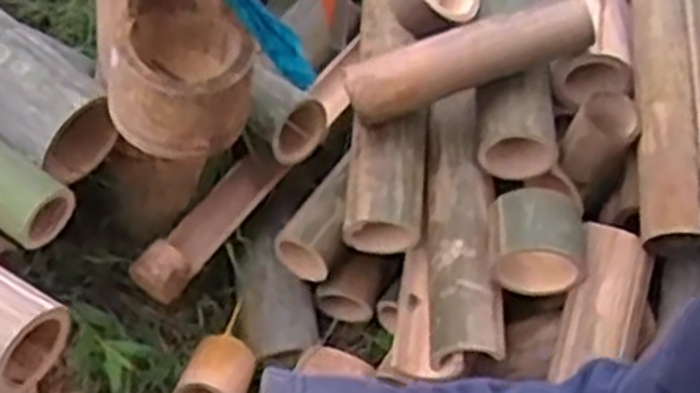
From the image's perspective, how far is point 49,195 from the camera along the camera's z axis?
66.2 centimetres

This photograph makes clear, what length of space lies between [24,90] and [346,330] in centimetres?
39.5

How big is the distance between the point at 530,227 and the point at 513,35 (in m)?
0.167

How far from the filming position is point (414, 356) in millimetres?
792

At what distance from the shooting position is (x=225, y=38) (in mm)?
633

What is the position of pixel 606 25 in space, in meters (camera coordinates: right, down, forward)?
(0.227, -0.151, 0.859)

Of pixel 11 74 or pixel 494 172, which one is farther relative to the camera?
pixel 494 172

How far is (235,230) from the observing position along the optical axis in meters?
0.898

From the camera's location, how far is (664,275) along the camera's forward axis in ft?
2.798

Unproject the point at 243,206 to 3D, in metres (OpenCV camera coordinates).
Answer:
(-0.097, 0.009, 0.889)

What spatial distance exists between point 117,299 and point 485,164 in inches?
13.77

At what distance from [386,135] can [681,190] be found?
0.824 ft

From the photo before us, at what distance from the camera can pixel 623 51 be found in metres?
0.858

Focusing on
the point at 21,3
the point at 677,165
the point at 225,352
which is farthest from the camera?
the point at 21,3

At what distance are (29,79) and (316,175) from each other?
37.0 cm

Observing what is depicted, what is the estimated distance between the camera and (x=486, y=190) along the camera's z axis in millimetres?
841

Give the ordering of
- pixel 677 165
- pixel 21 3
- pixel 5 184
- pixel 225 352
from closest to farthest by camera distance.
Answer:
pixel 5 184
pixel 677 165
pixel 225 352
pixel 21 3

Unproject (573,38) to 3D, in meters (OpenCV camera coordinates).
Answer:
(0.188, -0.133, 0.816)

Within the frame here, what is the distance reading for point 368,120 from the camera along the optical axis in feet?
2.734

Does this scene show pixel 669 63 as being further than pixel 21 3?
No

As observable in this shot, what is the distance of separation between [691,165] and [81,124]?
1.540 ft

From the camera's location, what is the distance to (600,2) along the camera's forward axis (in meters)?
0.877

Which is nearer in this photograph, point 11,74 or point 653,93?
point 11,74
